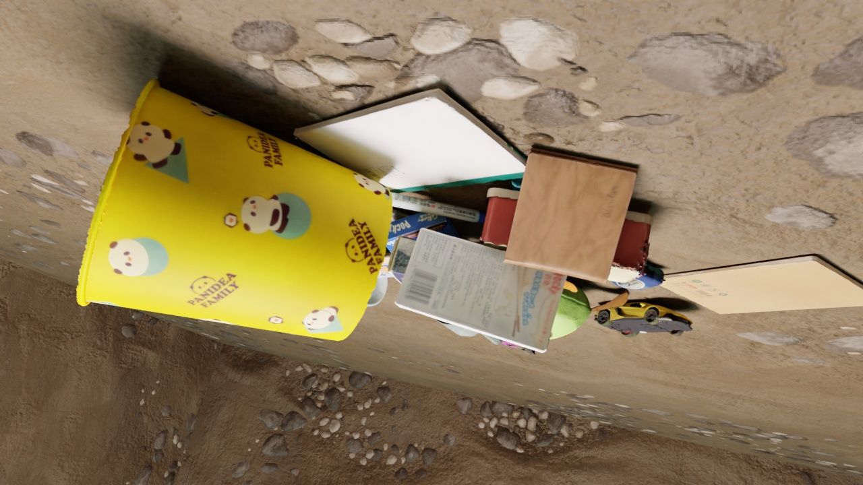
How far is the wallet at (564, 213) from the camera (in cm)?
57.7
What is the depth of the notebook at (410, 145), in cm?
62.0
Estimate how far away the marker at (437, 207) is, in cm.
72.6
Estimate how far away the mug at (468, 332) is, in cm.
103.8
